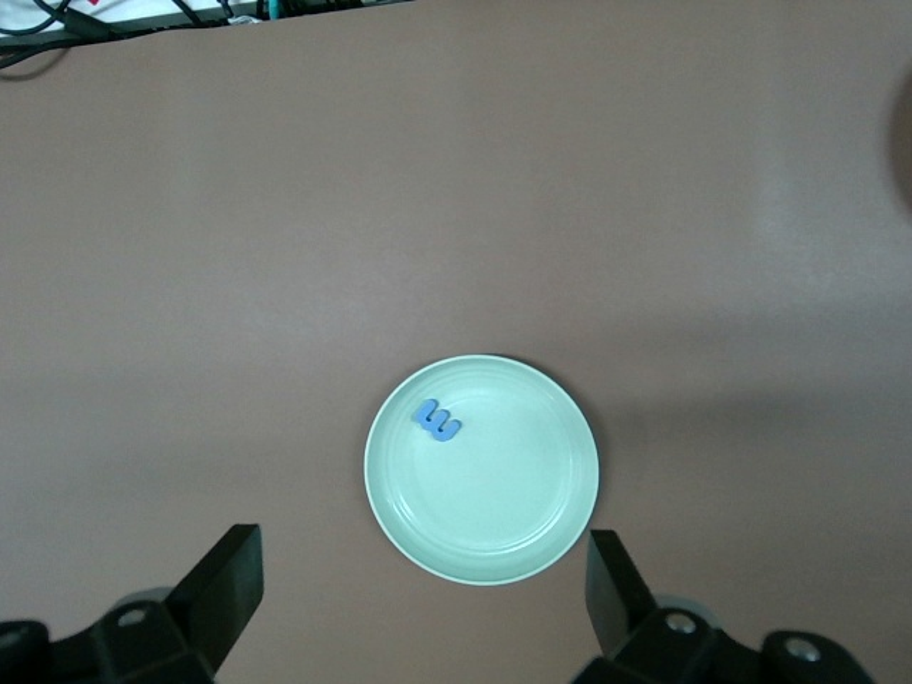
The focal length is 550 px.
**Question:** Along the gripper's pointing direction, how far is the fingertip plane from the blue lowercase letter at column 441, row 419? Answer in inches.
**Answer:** Looks like 12.8 inches.

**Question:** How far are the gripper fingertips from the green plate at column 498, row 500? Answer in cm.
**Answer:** approx 34.0 centimetres

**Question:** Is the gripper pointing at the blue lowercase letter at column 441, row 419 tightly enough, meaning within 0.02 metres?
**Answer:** No

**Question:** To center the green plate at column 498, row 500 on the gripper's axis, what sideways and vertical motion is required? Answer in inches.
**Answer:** It's 1.7 inches right and 4.0 inches down in the gripper's frame.

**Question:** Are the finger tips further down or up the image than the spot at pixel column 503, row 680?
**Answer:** The finger tips are further up in the image.

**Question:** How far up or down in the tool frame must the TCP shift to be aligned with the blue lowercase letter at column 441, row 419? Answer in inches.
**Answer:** You'd move 1.2 inches down.

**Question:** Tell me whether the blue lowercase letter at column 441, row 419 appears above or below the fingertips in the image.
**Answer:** In the image, the blue lowercase letter at column 441, row 419 is above the fingertips.

